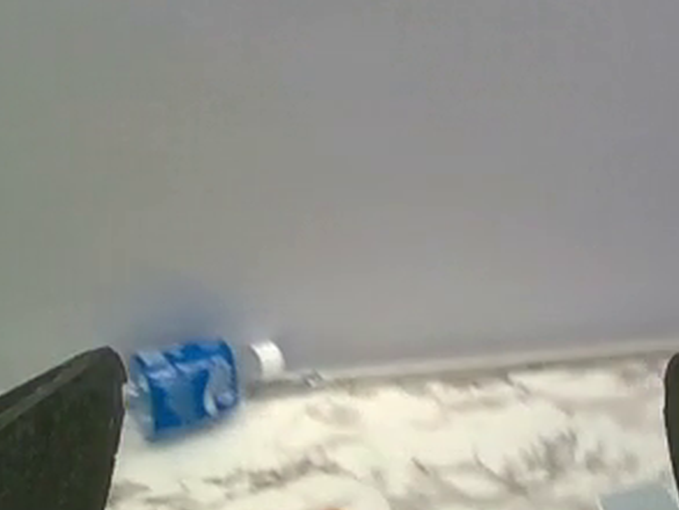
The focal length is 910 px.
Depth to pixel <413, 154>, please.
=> ~0.652 m
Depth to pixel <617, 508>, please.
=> ~0.695 m
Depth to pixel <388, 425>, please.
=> ~0.751 m
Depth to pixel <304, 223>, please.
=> ~0.675 m
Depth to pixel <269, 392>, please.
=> ~0.761 m
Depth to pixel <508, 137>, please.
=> ~0.660 m
